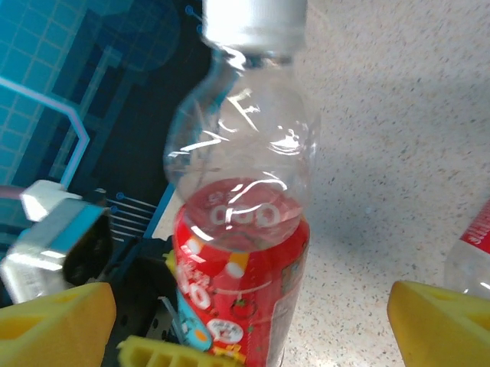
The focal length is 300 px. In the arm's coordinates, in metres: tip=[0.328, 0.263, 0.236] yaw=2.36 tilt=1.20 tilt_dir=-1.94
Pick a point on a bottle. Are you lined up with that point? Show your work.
Bottle: at (243, 230)
Where the gripper would land if lowered straight down: (466, 339)
Offset right in the picture ≈ -0.008 m
Offset up in the picture ≈ 0.026 m
Picture right, in the arm's axes = (cos(yaw), sin(yaw)) = (cos(2.36), sin(2.36)) = (-0.710, 0.704)
Picture up, in the arm's axes = (-sin(yaw), cos(yaw)) = (-0.704, -0.710)
Move = offset right × picture right + offset up × picture up = -0.008 × (-0.710, 0.704) + 0.026 × (-0.704, -0.710) = (-0.013, -0.024) m
New position = tip + move = (0.328, 0.263) + (-0.013, -0.024) = (0.315, 0.239) m
Length of the move = √((-0.013)² + (-0.024)²) = 0.027 m
Lined up (within 0.02 m)? 0.027 ≥ 0.02, so no
